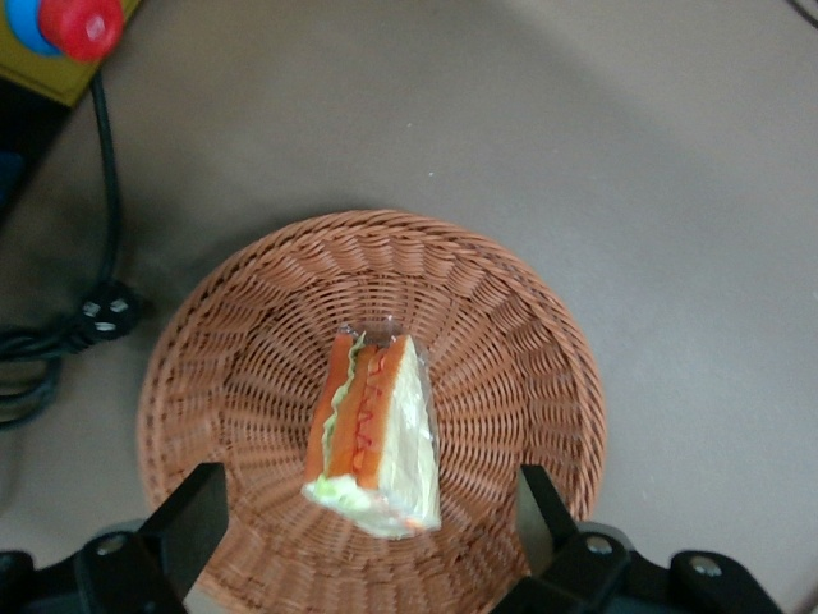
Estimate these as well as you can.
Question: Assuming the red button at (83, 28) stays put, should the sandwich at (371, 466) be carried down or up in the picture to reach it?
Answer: up

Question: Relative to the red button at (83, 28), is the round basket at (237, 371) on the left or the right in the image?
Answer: right

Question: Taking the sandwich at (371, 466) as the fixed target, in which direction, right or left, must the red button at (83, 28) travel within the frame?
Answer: right

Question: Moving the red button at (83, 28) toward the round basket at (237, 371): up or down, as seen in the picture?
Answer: down

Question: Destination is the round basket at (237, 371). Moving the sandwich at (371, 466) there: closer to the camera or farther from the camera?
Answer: farther

